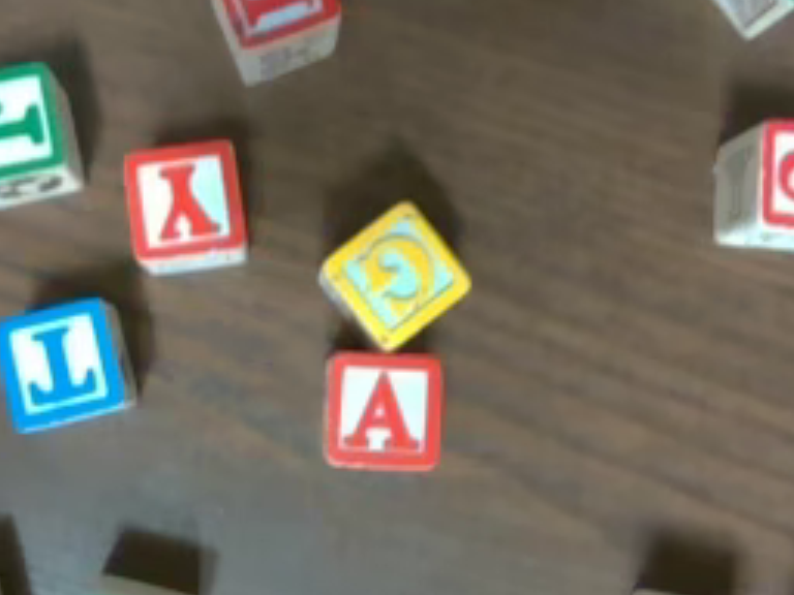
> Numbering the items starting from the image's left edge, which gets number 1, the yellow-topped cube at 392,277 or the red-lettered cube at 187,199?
The red-lettered cube.
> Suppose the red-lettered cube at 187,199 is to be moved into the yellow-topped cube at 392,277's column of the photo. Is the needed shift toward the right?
Yes.
